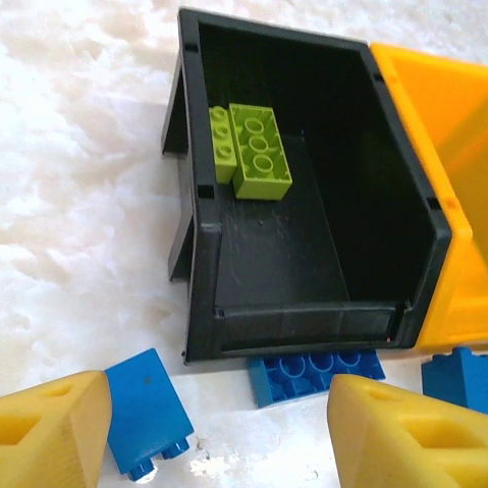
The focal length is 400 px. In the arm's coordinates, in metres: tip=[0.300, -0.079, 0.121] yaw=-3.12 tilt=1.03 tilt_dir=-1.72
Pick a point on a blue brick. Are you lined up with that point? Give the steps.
Blue brick: pixel (149, 426)
Spot straight below the gripper: (165, 433)
Gap right in the picture ≈ -0.007 m
Gap up in the picture ≈ 0.002 m
Picture right, in the arm's axes = (cos(yaw), sin(yaw)) = (cos(-3.12), sin(-3.12)) = (-1.000, -0.022)
Picture up, in the arm's axes = (-sin(yaw), cos(yaw)) = (0.022, -1.000)
Move = gap right · picture right + gap up · picture up = -0.007 · (-1.000, -0.022) + 0.002 · (0.022, -1.000) = (0.007, -0.002) m
New position = tip + move = (0.300, -0.079) + (0.007, -0.002) = (0.307, -0.081) m
Length of the move = √(0.007² + (-0.002)²) = 0.007 m
Lined up (within 0.02 m)? 0.007 < 0.02, so yes
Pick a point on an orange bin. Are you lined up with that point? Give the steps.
Orange bin: pixel (478, 128)
Spot straight below the gripper: (165, 433)
Gap right in the picture ≈ 0.217 m
Gap up in the picture ≈ 0.211 m
Picture right, in the arm's axes = (cos(yaw), sin(yaw)) = (cos(-3.12), sin(-3.12)) = (-1.000, -0.022)
Picture up, in the arm's axes = (-sin(yaw), cos(yaw)) = (0.022, -1.000)
Move = gap right · picture right + gap up · picture up = 0.217 · (-1.000, -0.022) + 0.211 · (0.022, -1.000) = (-0.212, -0.216) m
New position = tip + move = (0.300, -0.079) + (-0.212, -0.216) = (0.088, -0.295) m
Length of the move = √((-0.212)² + (-0.216)²) = 0.303 m
Lined up (within 0.02 m)? 0.303 ≥ 0.02, so no
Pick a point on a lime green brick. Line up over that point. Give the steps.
Lime green brick: pixel (262, 176)
Spot straight below the gripper: (165, 433)
Gap right in the picture ≈ 0.050 m
Gap up in the picture ≈ 0.148 m
Picture right, in the arm's axes = (cos(yaw), sin(yaw)) = (cos(-3.12), sin(-3.12)) = (-1.000, -0.022)
Picture up, in the arm's axes = (-sin(yaw), cos(yaw)) = (0.022, -1.000)
Move = gap right · picture right + gap up · picture up = 0.050 · (-1.000, -0.022) + 0.148 · (0.022, -1.000) = (-0.047, -0.149) m
New position = tip + move = (0.300, -0.079) + (-0.047, -0.149) = (0.253, -0.228) m
Length of the move = √((-0.047)² + (-0.149)²) = 0.156 m
Already lined up (within 0.02 m)? 0.156 ≥ 0.02, so no
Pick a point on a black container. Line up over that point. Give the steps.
Black container: pixel (328, 268)
Spot straight below the gripper: (165, 433)
Gap right in the picture ≈ 0.100 m
Gap up in the picture ≈ 0.101 m
Picture right, in the arm's axes = (cos(yaw), sin(yaw)) = (cos(-3.12), sin(-3.12)) = (-1.000, -0.022)
Picture up, in the arm's axes = (-sin(yaw), cos(yaw)) = (0.022, -1.000)
Move = gap right · picture right + gap up · picture up = 0.100 · (-1.000, -0.022) + 0.101 · (0.022, -1.000) = (-0.098, -0.103) m
New position = tip + move = (0.300, -0.079) + (-0.098, -0.103) = (0.202, -0.182) m
Length of the move = √((-0.098)² + (-0.103)²) = 0.142 m
Already lined up (within 0.02 m)? 0.142 ≥ 0.02, so no
